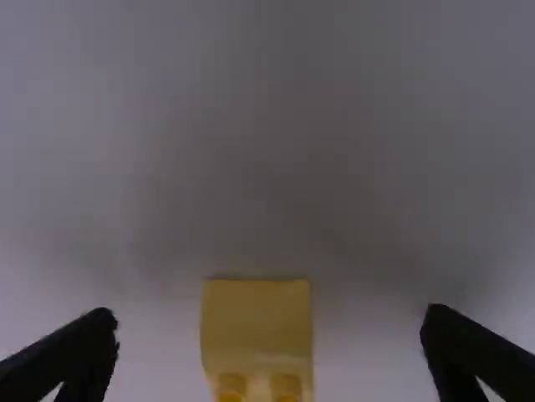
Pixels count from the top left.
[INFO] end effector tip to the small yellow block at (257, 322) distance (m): 0.004
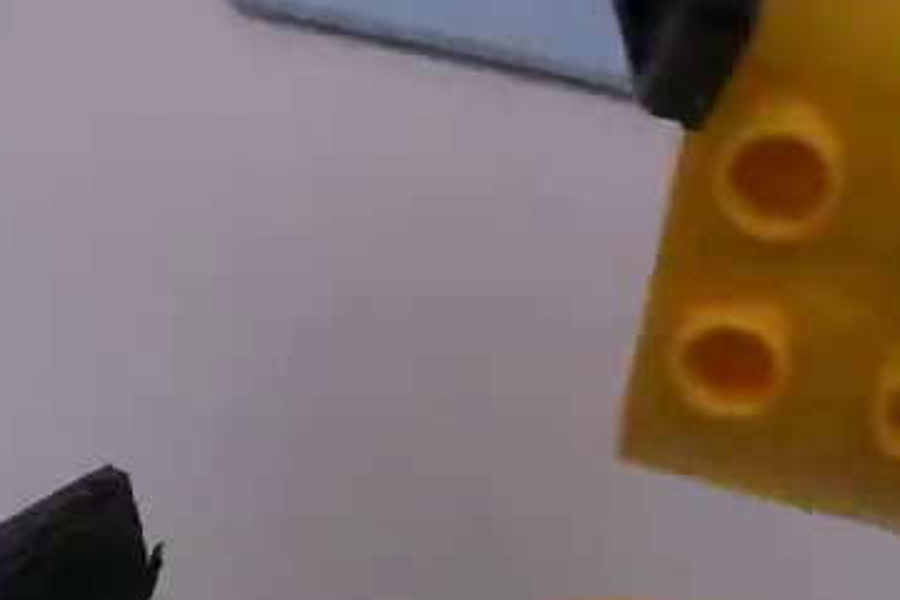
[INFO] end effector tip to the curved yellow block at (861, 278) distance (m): 0.040
